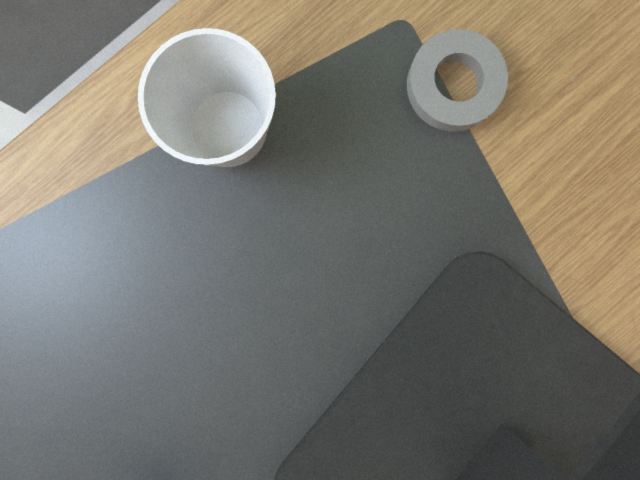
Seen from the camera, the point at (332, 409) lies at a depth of 17 inches.
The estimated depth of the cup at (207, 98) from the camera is 18 inches.
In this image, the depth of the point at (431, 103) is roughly 17 inches.
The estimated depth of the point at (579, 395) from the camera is 17 inches.
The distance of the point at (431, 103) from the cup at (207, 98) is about 6 inches.
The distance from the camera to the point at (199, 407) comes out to 18 inches.
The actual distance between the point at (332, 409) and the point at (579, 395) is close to 6 inches.
